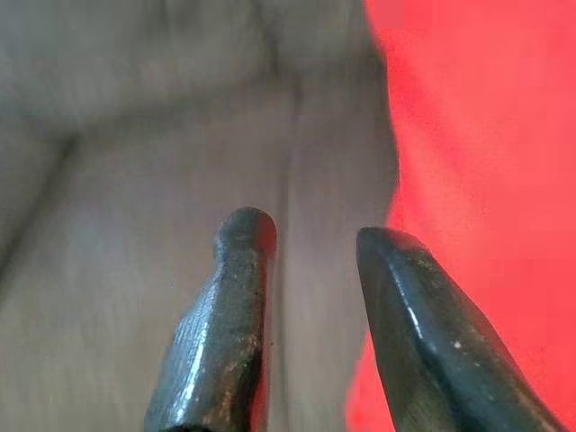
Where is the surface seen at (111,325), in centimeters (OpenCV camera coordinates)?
(-21.7, 13.4, 44.1)

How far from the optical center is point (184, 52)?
21.89 inches

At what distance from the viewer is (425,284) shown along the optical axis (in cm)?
6.6

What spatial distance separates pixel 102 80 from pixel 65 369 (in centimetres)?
43.9

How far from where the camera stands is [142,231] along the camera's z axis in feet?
1.66

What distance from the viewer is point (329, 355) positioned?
34.9cm

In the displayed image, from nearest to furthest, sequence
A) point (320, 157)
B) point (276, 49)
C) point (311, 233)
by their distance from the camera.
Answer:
point (311, 233), point (320, 157), point (276, 49)

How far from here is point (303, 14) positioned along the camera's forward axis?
0.50 metres

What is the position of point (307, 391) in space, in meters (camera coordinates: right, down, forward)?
(0.016, 0.168, 0.349)

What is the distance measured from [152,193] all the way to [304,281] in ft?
0.95

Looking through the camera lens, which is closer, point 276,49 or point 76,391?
point 76,391

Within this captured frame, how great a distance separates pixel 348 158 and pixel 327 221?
9.2cm

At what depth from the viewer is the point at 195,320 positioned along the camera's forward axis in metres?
0.06

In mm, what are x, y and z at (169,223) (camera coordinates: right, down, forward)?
(-164, 11, 497)

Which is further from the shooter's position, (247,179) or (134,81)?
(134,81)

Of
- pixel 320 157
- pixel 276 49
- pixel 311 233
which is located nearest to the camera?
pixel 311 233

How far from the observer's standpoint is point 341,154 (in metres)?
0.47

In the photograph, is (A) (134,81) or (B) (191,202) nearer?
(B) (191,202)

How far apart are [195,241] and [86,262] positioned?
0.577 ft

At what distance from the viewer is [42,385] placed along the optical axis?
44.1 cm

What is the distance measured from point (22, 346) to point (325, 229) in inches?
16.88

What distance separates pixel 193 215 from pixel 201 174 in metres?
0.08

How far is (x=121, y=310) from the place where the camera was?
1.464ft
